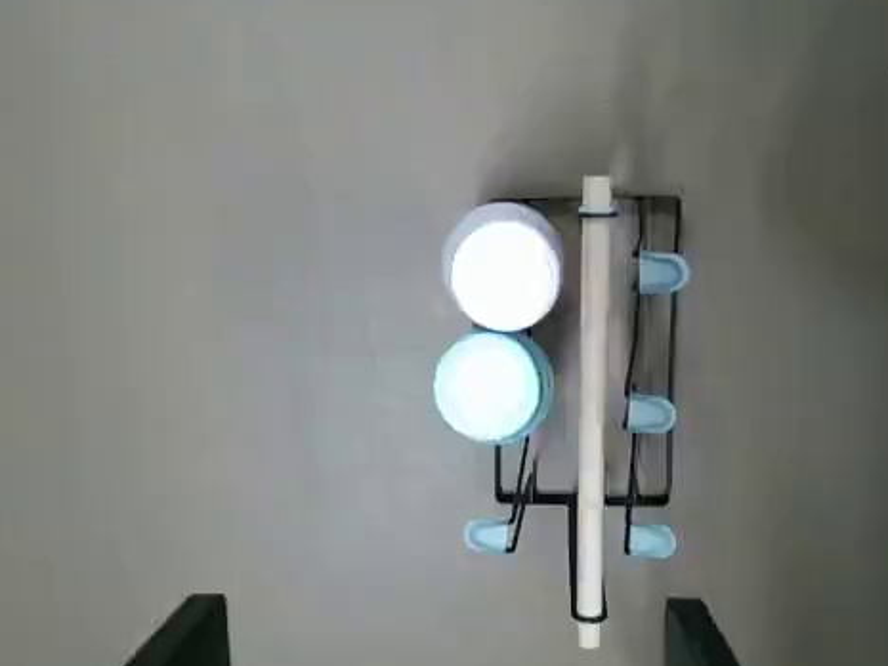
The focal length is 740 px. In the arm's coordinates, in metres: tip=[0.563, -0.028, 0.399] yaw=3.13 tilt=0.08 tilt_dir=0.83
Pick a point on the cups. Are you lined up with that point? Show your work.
Cups: pixel (491, 390)
Where the gripper would land: (507, 377)
Error right in the image ≈ -0.009 m
Error up in the image ≈ -0.007 m
Image right, in the arm's axes = (cos(yaw), sin(yaw)) = (cos(3.13), sin(3.13)) = (-1.000, 0.012)
Image up, in the arm's axes = (-sin(yaw), cos(yaw)) = (-0.012, -1.000)
Move = error right · image right + error up · image up = -0.009 · (-1.000, 0.012) + (-0.007) · (-0.012, -1.000) = (0.009, 0.007) m
Target = tip + move = (0.563, -0.028) + (0.009, 0.007) = (0.572, -0.021) m
Distance to move = √(0.009² + 0.007²) = 0.011 m
Lined up (within 0.02 m)? 0.011 < 0.02, so yes
